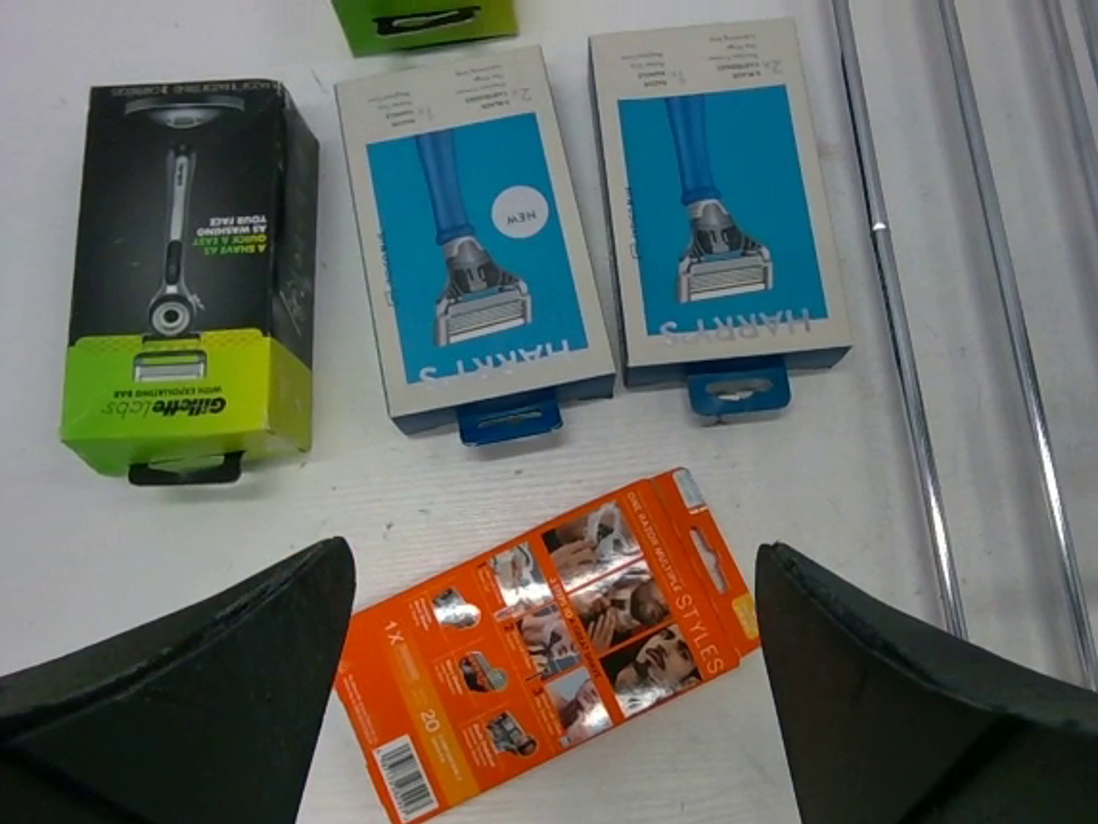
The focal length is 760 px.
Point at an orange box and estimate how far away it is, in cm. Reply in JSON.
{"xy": [614, 608], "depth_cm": 34.9}
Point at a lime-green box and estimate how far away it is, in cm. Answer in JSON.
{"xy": [414, 29], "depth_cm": 41.5}
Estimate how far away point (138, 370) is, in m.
0.34
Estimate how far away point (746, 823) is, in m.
0.36
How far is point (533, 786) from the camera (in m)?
0.36
